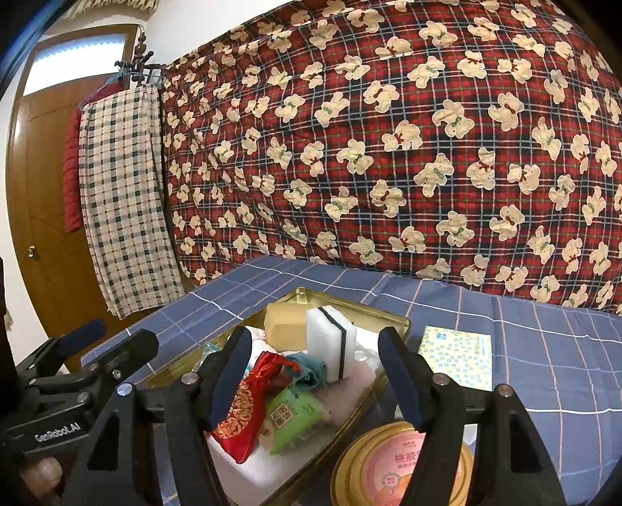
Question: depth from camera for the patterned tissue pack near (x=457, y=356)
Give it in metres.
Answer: About 0.209 m.

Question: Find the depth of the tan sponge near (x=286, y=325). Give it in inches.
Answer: It's about 11.1 in away.

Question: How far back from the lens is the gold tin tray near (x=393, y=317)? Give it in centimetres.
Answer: It's about 30.1 cm away.

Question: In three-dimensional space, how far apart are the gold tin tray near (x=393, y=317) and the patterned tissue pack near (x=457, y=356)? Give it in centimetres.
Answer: 10.8 cm or so.

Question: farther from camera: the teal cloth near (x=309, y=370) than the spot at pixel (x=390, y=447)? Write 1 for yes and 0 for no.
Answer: 1

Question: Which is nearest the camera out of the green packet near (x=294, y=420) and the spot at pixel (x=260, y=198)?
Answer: It's the green packet near (x=294, y=420).

